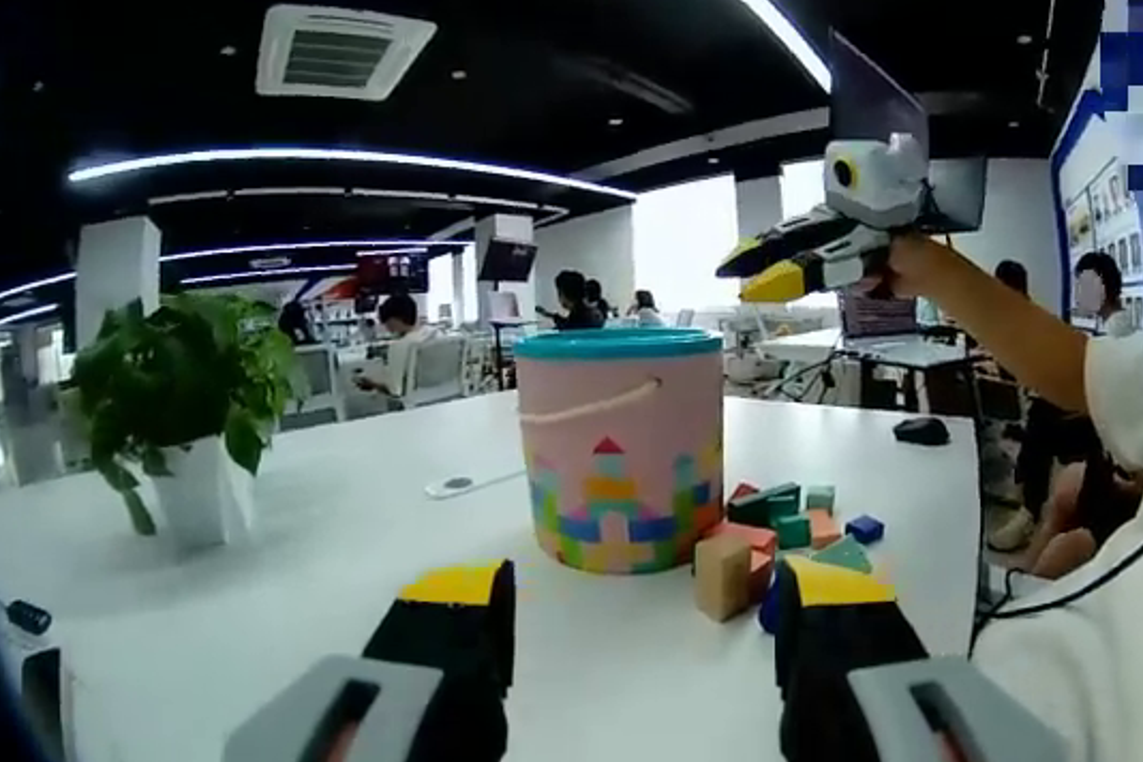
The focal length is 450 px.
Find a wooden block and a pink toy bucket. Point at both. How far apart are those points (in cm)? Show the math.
Wooden block: at (720, 555), depth ≈ 28.7 cm
Pink toy bucket: at (619, 405), depth ≈ 34.4 cm
Gap in the image plane ≈ 12.2 cm
Depth gap = 34.4 - 28.7 = 5.7 cm
Straight-line distance = sqrt(gap in the image plane^2 + depth gap^2) = sqrt(12.2^2 + 5.7^2) = 13.5 cm
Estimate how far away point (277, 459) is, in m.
0.633
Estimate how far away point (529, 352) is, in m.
0.368
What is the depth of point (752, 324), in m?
4.477
